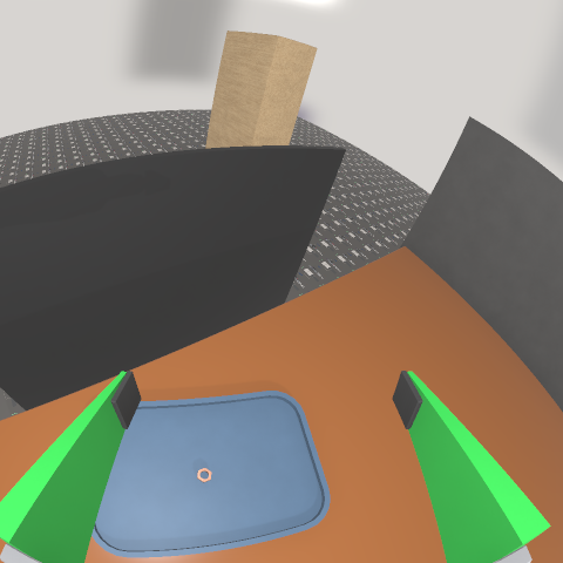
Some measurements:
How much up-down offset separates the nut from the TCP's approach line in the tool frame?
Down by 23.8 cm

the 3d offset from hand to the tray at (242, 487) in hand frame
Left by 2.7 cm, down by 25.8 cm, forward by 9.0 cm

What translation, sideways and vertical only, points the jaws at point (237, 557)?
Left by 2.9 cm, down by 29.5 cm

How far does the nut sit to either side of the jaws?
Left by 7.4 cm

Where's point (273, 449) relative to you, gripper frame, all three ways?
Right by 1.2 cm, down by 24.7 cm, forward by 14.3 cm

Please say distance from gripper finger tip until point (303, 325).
40.0 cm

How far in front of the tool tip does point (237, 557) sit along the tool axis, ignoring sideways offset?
0.5 cm

